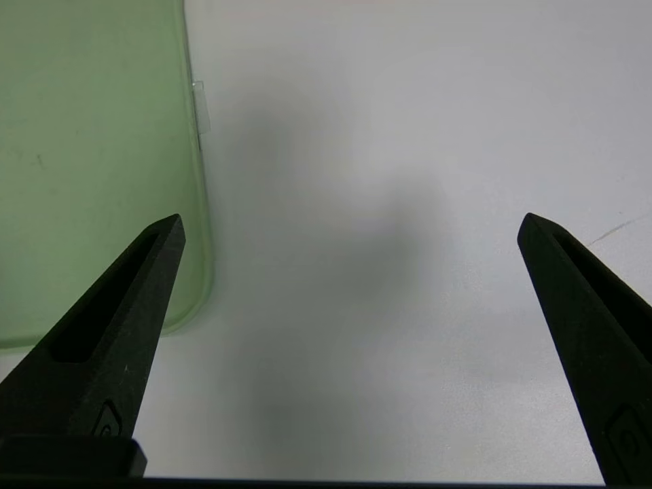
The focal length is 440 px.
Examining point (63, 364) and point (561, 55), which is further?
point (561, 55)

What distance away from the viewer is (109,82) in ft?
0.85

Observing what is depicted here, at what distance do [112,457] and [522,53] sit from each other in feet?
0.81

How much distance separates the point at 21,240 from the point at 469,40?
0.929 feet

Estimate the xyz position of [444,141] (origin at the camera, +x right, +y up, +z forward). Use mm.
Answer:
(61, 53, 230)

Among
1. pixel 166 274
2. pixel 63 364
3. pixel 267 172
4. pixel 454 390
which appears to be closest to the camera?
pixel 63 364

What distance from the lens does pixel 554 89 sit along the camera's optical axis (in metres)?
0.22

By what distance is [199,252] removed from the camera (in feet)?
0.80

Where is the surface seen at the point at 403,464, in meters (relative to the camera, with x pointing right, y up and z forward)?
(0.039, -0.111, 0.223)

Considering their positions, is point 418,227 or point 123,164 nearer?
point 418,227

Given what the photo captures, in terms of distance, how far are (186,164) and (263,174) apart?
0.150 ft

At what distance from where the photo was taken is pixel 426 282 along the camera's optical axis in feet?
0.74

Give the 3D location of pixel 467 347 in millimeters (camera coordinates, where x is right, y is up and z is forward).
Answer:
(70, -51, 222)

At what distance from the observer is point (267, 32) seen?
0.817ft

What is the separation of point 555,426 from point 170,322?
0.20 m

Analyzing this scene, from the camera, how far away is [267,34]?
0.817ft

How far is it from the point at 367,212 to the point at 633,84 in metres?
0.14

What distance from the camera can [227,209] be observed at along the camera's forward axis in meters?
0.25

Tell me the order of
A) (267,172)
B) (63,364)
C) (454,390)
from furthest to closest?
(267,172) > (454,390) > (63,364)

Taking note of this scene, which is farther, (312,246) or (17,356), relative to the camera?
(17,356)

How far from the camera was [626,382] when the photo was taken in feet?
0.24

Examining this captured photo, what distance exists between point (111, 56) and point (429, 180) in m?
0.20

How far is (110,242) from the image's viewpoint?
254mm
